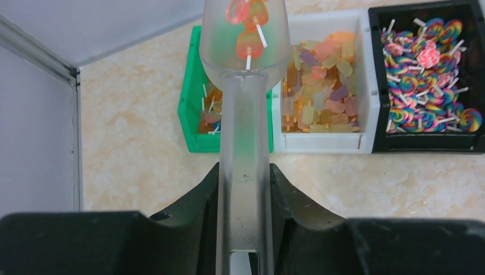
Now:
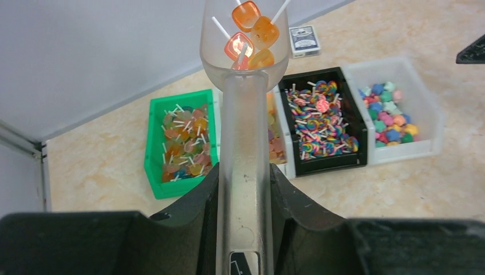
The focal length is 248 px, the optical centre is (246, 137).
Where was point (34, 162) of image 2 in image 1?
[70, 89]
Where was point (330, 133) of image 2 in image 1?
[433, 100]
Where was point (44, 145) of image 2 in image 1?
[78, 71]
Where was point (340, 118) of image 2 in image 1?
[454, 79]
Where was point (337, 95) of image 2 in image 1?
[460, 43]
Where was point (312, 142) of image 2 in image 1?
[404, 108]
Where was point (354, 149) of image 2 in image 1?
[472, 128]
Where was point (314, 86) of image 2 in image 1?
[422, 26]
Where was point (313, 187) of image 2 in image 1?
[391, 170]
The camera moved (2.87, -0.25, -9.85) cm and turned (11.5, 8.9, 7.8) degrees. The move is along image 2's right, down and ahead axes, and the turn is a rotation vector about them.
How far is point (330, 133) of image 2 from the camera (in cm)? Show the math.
In image 1: (433, 100)
Lens distortion: small
Corrected for the turn = (433, 100) rotated by (-11.5, -8.9, -7.8) degrees = (373, 131)
Parallax in x = 373 - 330 = 43 px
Pixels from centre = 373 - 246 = 127 px
Depth = (focal length × move right - pixels from centre × move ahead) / parallax = (248 × 2.87 - 127 × (-9.85)) / 43 = (711.76 - (-1250.95)) / 43 = 1962.71 / 43 = 45.6 cm
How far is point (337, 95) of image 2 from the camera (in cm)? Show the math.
In image 1: (460, 43)
Lens distortion: small
Corrected for the turn = (460, 43) rotated by (-11.5, -8.9, -7.8) degrees = (382, 82)
Parallax in x = 382 - 337 = 45 px
Pixels from centre = 382 - 246 = 136 px
Depth = (focal length × move right - pixels from centre × move ahead) / parallax = (248 × 2.87 - 136 × (-9.85)) / 45 = (711.76 - (-1339.6)) / 45 = 2051.36 / 45 = 45.6 cm
